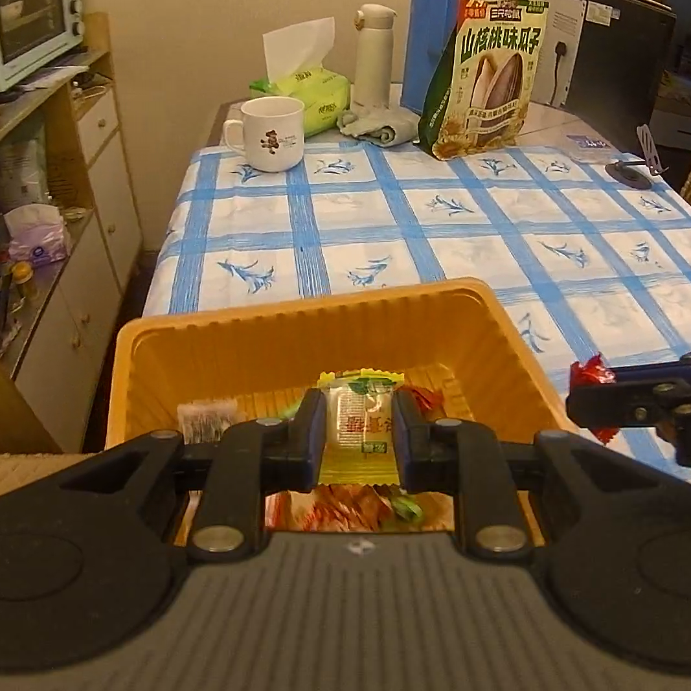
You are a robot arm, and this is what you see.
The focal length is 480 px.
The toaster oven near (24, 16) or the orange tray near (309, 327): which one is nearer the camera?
The orange tray.
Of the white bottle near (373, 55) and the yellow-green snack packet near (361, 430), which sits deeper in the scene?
The white bottle.
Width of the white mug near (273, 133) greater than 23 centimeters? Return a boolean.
False
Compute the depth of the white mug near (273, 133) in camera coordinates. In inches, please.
22.6 inches.
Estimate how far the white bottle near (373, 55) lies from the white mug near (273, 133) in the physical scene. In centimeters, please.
32.1 centimeters.
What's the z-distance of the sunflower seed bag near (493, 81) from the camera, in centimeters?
63.2 centimeters.
